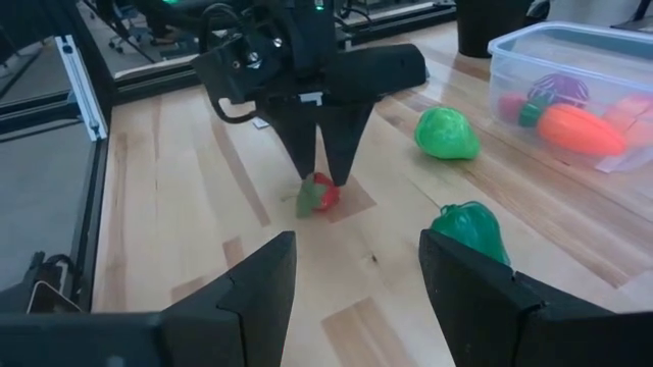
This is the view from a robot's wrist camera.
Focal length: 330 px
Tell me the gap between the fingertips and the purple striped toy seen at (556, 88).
28.4 centimeters
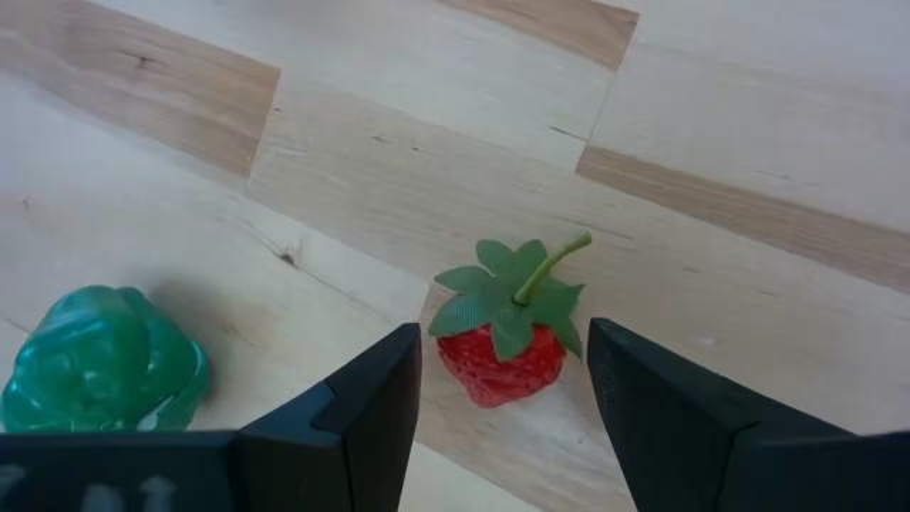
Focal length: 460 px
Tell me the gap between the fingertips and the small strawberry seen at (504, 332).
0.7 centimeters
